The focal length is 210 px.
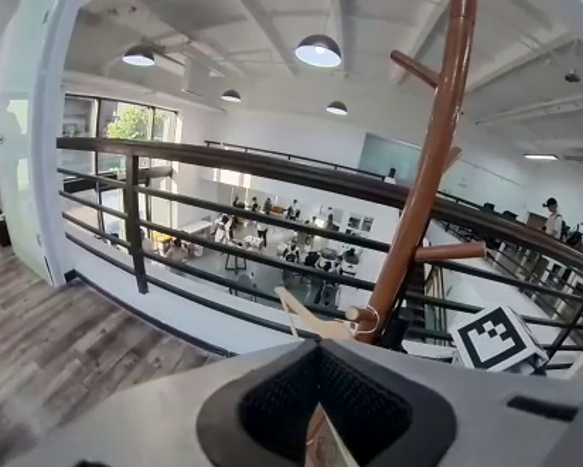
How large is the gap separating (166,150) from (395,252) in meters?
1.02

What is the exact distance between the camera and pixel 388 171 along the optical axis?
6030 mm

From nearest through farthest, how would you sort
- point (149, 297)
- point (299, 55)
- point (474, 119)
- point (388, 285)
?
point (388, 285) → point (149, 297) → point (299, 55) → point (474, 119)

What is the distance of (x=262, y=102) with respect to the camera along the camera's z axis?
18.845 ft

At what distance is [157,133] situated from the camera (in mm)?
5292

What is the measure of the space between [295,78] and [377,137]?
2.91m

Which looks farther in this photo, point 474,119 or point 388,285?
point 474,119

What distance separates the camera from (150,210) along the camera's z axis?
17.755 feet

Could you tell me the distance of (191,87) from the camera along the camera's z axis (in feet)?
12.01

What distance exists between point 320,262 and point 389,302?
19.037 ft

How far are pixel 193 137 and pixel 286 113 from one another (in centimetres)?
291.2

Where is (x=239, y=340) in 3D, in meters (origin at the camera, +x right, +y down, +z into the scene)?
(-0.283, 0.566, 1.067)

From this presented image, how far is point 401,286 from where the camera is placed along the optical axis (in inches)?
10.58

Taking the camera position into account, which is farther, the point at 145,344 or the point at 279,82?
the point at 279,82

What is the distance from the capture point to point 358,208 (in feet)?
19.92

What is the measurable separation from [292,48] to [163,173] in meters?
4.62

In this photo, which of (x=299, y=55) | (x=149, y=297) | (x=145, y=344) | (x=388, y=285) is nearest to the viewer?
(x=388, y=285)

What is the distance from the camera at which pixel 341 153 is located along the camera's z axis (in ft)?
19.59

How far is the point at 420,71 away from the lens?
211 millimetres

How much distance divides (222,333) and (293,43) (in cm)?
560.7

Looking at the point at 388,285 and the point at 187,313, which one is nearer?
the point at 388,285

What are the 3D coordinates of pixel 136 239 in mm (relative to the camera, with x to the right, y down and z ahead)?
(-883, 33, 1102)

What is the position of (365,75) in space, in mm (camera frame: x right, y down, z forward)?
(1911, -4305, 4830)
